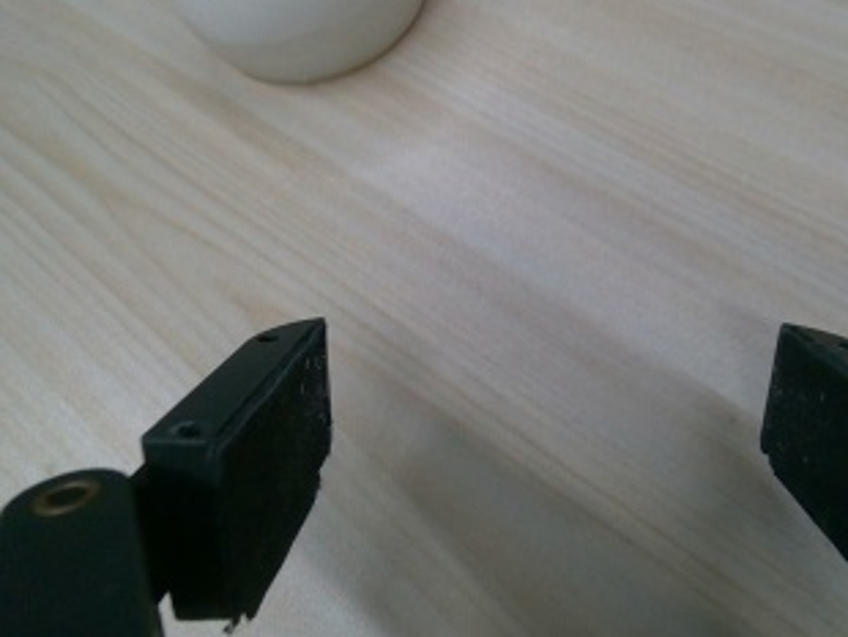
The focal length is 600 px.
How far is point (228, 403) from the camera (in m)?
0.068
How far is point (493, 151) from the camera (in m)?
0.140
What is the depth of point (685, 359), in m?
0.119
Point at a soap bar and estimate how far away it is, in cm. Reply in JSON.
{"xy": [299, 23], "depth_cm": 13.1}
